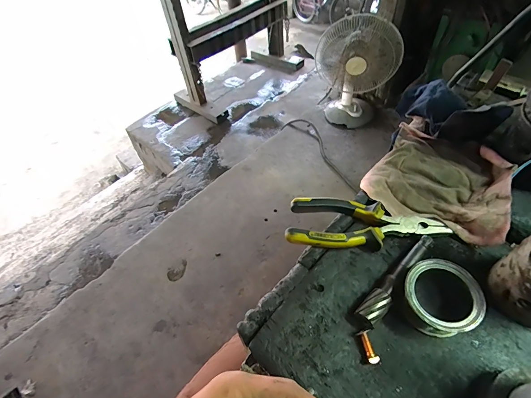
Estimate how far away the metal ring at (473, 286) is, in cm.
28.0
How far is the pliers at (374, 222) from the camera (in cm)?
32.9
